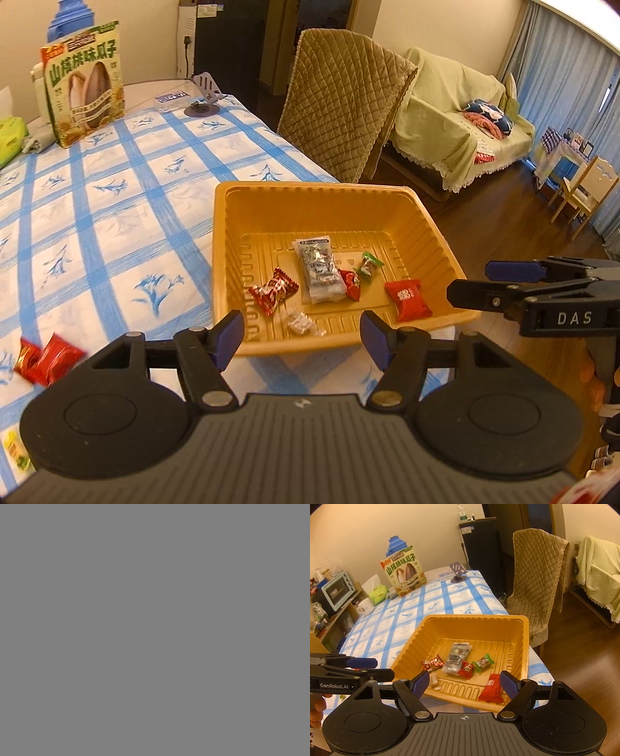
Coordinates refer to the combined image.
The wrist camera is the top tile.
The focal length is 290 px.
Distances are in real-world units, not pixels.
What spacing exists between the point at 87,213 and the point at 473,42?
135.72 inches

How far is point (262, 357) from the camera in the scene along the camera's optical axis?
271 millimetres

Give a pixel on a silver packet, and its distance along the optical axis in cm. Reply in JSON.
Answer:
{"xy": [319, 269], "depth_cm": 32.6}

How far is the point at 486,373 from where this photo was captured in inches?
2.42

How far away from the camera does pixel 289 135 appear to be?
42.01 inches

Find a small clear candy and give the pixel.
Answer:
(301, 324)

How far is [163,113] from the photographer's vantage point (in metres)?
0.591

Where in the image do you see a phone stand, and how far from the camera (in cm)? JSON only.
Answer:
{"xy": [208, 91], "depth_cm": 57.0}

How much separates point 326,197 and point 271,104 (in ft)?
8.271

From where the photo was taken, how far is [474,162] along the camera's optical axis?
5.339 ft

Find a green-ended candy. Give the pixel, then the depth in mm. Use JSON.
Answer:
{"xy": [368, 267], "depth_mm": 355}

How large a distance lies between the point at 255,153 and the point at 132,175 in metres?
0.228

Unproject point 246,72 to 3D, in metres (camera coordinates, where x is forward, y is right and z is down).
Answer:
(1.018, -0.225, -0.705)

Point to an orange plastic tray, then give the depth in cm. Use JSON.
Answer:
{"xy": [310, 186], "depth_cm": 36.1}

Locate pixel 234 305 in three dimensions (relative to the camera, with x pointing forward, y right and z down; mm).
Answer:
(253, -62, 54)

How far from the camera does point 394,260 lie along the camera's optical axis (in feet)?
1.278

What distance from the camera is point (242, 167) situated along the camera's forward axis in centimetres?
47.8

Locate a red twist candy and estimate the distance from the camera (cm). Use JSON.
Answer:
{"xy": [273, 291], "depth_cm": 30.3}

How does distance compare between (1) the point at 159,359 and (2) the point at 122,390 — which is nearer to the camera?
(2) the point at 122,390

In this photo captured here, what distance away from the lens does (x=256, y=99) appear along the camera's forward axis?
1144mm

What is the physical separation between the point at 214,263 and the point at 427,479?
0.247 m

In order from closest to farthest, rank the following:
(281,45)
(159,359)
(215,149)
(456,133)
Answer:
(159,359) < (215,149) < (456,133) < (281,45)

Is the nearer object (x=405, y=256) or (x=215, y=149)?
(x=405, y=256)
